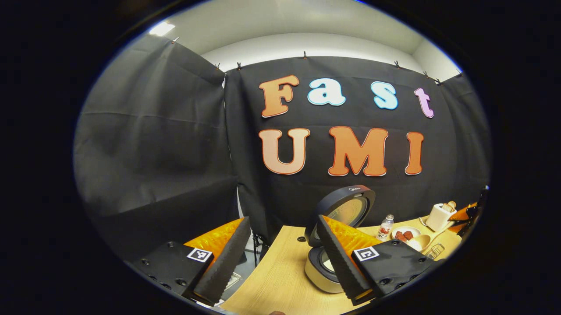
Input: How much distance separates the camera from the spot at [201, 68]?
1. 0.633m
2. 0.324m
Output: 1
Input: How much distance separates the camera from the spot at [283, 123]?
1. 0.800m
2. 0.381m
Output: 1
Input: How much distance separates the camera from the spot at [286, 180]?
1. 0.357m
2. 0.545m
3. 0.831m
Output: 3
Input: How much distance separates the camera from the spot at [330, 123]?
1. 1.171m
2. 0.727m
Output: 2
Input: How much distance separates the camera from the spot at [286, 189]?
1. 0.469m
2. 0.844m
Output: 2
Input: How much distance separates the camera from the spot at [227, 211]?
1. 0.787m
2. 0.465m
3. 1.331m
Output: 1
